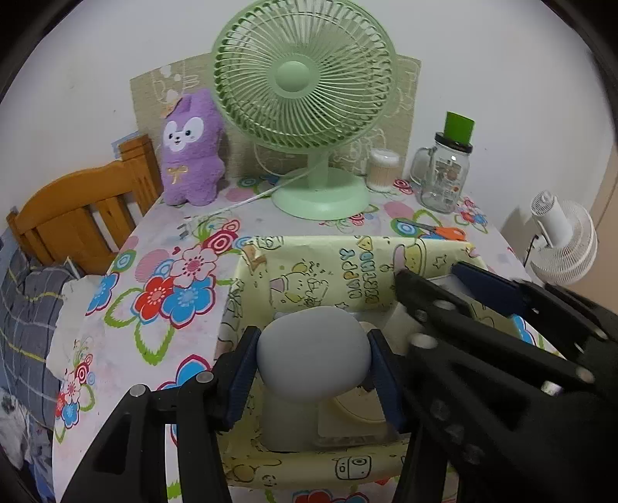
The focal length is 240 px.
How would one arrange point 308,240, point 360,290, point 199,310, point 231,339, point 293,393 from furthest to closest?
point 199,310, point 360,290, point 308,240, point 231,339, point 293,393

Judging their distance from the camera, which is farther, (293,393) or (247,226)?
(247,226)

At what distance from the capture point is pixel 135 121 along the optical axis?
13.02 inches

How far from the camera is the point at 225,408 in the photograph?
6.5 centimetres

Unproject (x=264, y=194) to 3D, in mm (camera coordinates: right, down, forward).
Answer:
(-85, -136, 408)

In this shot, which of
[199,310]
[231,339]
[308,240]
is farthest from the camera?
[199,310]

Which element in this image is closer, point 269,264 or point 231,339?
point 231,339

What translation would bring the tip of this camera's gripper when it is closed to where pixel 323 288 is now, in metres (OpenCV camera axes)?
(0.010, -0.020, 0.070)

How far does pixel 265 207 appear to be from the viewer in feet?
1.251

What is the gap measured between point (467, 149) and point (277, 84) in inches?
12.41

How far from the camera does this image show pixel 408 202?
404 millimetres

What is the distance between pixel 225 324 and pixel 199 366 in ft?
0.376

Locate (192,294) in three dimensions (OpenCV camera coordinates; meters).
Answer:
(-0.140, 0.028, 0.254)

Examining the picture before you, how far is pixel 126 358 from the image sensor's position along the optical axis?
0.620ft

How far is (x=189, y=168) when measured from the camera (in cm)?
34.1

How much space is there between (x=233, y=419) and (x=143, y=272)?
0.301 metres

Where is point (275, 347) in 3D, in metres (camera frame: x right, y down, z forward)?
(-0.016, 0.034, 0.102)

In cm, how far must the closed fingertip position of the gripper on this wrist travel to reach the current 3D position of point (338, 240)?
7.3

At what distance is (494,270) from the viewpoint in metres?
0.287

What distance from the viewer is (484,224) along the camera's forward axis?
37.5 cm

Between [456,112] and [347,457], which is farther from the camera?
[456,112]

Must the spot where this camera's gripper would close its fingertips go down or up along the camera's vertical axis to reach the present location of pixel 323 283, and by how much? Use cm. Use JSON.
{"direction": "up", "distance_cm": 2.4}

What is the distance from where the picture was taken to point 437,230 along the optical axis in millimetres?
347

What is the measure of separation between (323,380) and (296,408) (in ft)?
0.320

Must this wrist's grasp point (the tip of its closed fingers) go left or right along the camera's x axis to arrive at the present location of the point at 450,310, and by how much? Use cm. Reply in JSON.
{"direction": "right", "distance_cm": 5.4}

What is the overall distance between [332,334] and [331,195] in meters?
0.302

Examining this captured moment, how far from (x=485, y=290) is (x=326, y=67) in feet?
0.767
